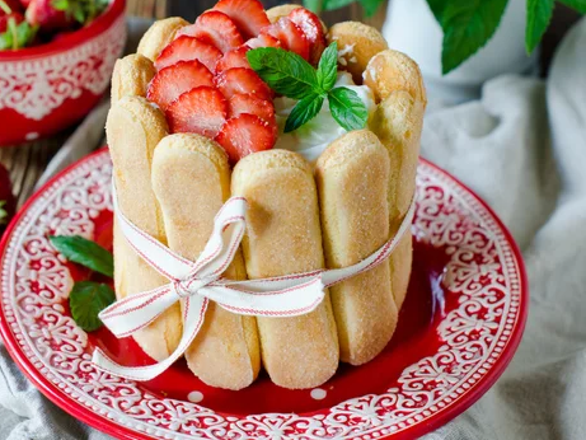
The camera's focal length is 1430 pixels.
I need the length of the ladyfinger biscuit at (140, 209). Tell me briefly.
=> About 3.9 inches, I think.
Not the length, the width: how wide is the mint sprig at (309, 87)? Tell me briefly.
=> It's about 1.5 inches across.
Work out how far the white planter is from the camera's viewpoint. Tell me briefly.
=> Estimated at 29.4 inches.
